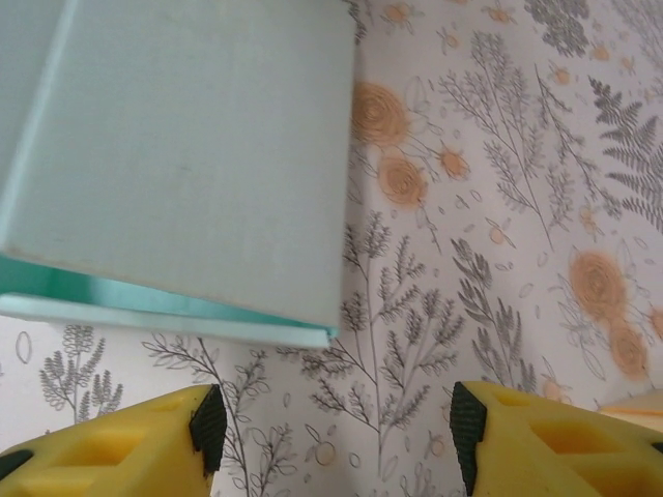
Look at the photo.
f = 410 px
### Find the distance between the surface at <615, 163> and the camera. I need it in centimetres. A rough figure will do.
about 29 centimetres

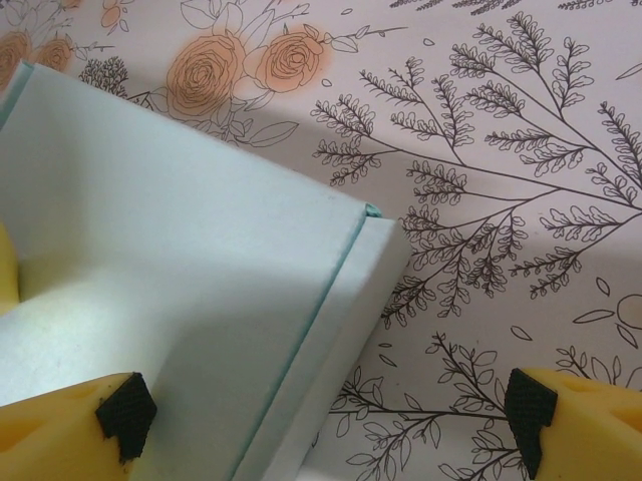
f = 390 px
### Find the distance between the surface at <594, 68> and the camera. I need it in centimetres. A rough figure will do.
about 11 centimetres

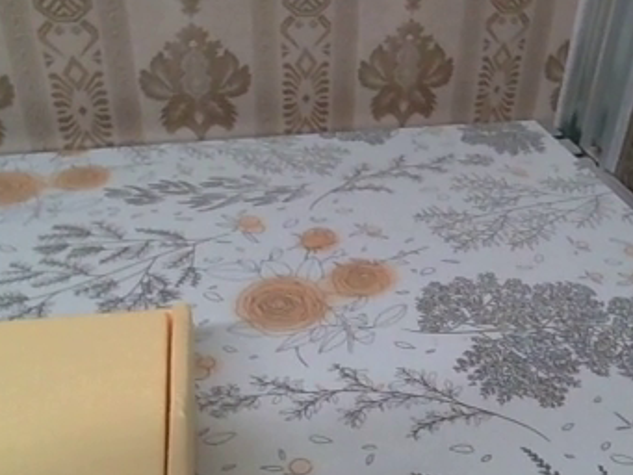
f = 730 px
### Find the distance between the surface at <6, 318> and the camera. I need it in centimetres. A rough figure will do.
about 32 centimetres

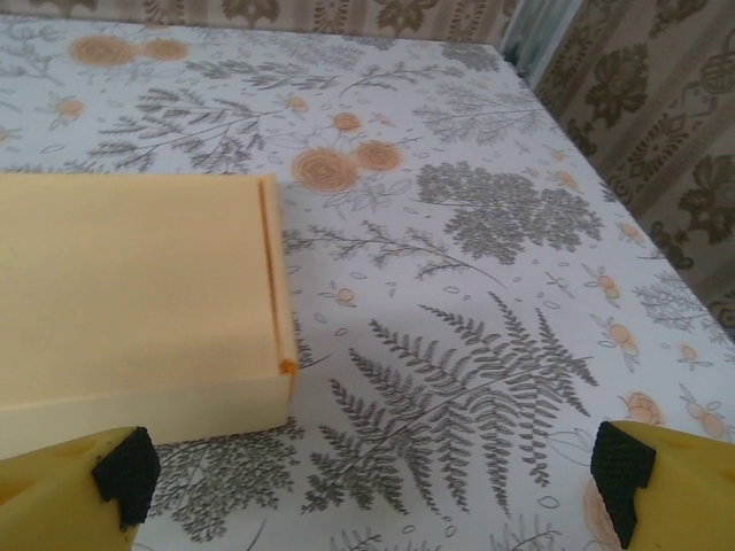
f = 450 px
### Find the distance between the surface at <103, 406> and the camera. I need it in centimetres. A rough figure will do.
about 14 centimetres

